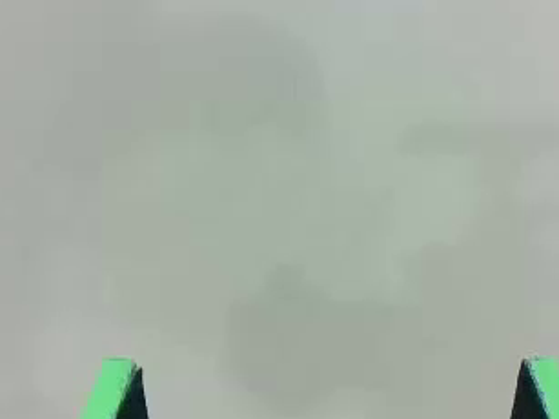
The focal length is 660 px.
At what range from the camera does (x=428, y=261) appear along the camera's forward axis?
0.271 metres

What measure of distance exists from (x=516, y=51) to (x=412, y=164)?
78mm

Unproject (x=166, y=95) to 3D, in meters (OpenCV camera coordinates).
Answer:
(-0.046, -0.046, 0.265)

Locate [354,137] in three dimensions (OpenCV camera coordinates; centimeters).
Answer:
(3.1, -3.0, 27.3)

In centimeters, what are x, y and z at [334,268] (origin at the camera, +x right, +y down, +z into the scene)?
(2.2, 2.4, 26.6)

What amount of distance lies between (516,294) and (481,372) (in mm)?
38

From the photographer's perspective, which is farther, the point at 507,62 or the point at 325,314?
the point at 507,62

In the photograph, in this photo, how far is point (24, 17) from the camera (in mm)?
261

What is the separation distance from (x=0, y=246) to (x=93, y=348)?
5.5cm

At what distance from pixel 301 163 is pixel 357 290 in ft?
0.186

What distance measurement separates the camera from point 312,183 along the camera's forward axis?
0.881 ft

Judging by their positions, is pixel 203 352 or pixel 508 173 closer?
pixel 203 352

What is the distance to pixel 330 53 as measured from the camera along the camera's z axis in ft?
0.905

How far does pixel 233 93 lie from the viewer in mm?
268

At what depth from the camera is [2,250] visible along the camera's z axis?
9.82 inches

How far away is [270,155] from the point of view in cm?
26.8

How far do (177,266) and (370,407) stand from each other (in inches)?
3.81

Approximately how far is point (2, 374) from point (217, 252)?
10.1cm

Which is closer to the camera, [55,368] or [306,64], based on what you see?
[55,368]

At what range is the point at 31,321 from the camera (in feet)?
0.814

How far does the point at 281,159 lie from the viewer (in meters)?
0.268
